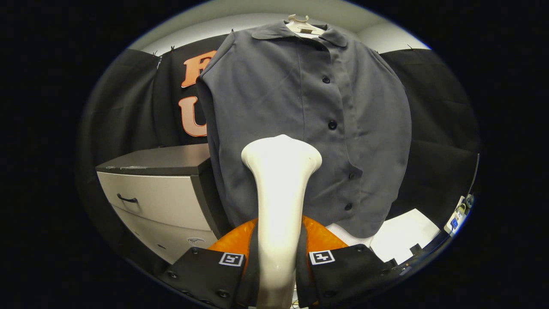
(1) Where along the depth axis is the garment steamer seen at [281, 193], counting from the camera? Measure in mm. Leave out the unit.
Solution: 115
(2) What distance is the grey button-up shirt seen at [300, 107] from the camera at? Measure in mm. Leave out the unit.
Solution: 213
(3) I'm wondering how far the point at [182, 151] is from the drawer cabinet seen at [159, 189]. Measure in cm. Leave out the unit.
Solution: 16.7
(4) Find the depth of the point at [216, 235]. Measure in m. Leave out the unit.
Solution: 0.243
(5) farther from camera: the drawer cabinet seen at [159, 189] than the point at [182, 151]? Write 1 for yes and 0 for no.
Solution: 0
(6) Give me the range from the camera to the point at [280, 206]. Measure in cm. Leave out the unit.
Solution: 10.9
